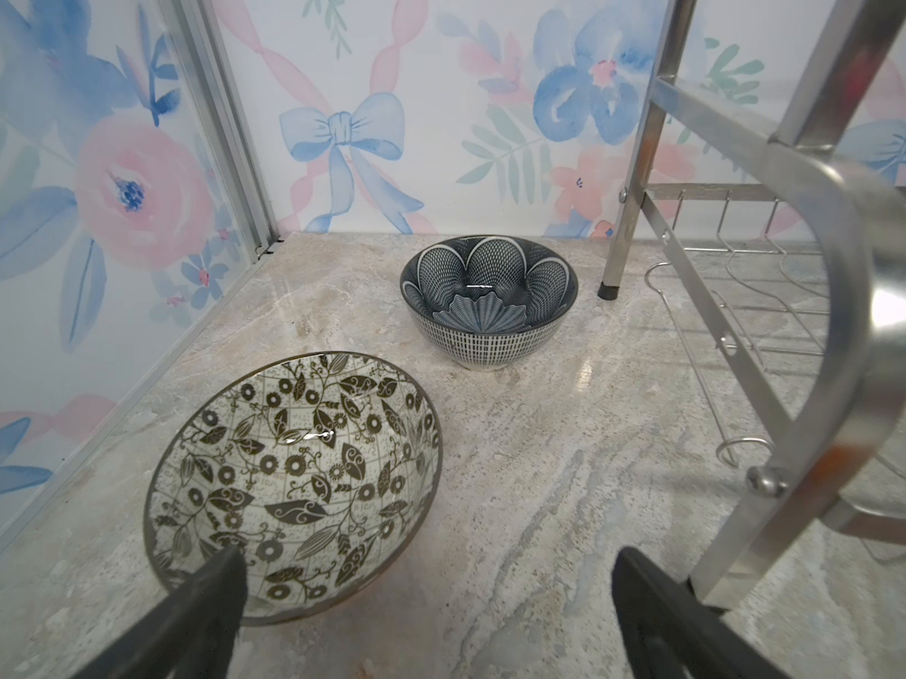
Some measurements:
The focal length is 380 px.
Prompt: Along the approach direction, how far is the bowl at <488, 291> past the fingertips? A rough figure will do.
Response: 23 cm.

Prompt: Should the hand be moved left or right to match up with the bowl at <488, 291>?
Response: Right.

